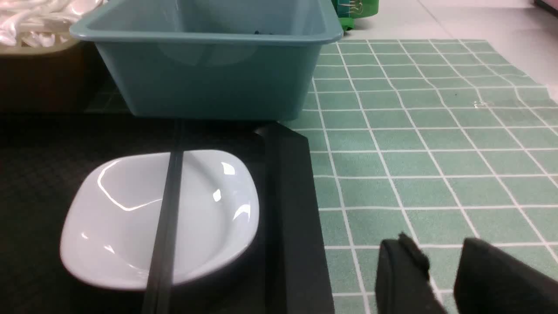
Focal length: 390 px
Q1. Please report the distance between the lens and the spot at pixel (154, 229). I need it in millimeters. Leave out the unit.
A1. 294

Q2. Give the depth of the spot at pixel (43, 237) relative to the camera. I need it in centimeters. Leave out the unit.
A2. 29.3

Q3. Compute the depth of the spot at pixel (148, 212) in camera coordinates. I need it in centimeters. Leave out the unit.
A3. 30.4

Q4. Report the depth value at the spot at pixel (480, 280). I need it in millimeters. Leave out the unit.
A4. 104

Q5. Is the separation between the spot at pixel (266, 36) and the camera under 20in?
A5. Yes

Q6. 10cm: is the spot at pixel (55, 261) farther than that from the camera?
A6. Yes

